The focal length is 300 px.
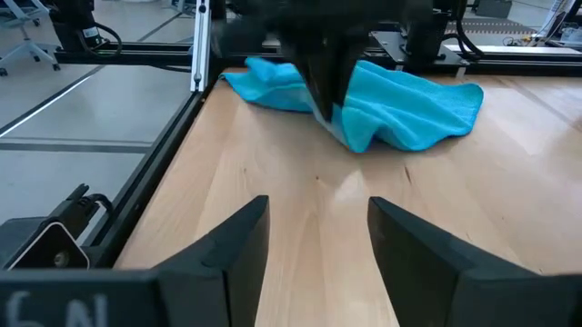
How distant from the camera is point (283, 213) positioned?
9.46 inches

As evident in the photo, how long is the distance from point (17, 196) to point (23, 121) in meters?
0.84

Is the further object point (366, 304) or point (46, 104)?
point (46, 104)

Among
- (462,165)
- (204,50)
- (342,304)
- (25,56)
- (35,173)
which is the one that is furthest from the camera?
(25,56)

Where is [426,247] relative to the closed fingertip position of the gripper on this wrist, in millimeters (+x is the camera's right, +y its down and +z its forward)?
(21, 1, -41)

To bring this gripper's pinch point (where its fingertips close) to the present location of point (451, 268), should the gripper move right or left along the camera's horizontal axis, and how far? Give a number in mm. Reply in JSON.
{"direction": "right", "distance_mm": 22}

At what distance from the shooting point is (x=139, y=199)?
243mm

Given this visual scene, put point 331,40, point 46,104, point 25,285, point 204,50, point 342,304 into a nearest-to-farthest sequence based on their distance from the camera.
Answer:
point 25,285 < point 342,304 < point 331,40 < point 204,50 < point 46,104

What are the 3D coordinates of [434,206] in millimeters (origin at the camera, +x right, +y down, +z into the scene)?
(121, 36, 251)

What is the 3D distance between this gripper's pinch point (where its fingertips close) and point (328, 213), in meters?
0.14

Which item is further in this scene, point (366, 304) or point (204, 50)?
point (204, 50)

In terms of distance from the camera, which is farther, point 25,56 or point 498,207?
point 25,56

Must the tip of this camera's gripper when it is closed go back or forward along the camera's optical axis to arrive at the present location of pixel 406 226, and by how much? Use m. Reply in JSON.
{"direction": "back", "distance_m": 0.030}

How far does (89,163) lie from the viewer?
1.58 m

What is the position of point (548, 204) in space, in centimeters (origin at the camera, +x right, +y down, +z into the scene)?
(22.4, 3.5, 25.6)

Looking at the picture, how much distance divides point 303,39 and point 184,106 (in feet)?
0.68

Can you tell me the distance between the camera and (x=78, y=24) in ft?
1.56

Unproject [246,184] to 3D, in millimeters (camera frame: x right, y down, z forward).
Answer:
(-40, 19, 268)

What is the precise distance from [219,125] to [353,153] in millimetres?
159

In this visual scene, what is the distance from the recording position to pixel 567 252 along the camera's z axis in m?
0.21

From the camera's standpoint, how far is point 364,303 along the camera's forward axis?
181 millimetres

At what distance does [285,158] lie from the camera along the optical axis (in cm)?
30.3

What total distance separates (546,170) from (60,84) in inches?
118.59

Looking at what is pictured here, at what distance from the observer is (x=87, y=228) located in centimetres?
23.0

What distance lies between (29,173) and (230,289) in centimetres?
195.7

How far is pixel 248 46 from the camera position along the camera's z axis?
0.21 meters
